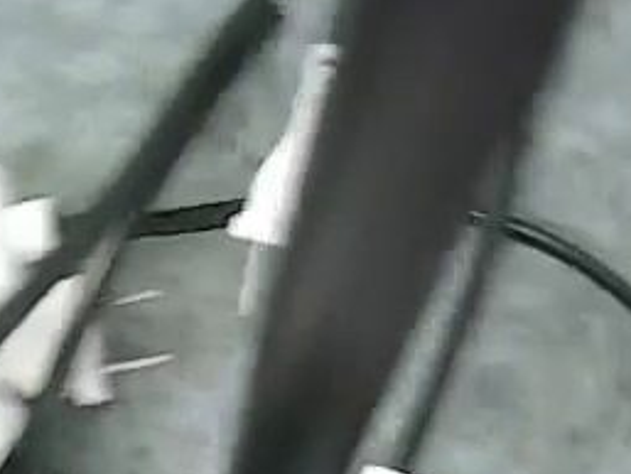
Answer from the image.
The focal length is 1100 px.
Seen from the camera, the point at (119, 460) lies at a depth of 215 millimetres.
The range from the camera to the point at (610, 163) is 216 millimetres.
The camera's distance to the point at (470, 315) comes out to 213 millimetres.
In camera coordinates, the point at (202, 94) has a depth of 212 millimetres.
The camera sees the point at (33, 133) at a depth of 231 millimetres.
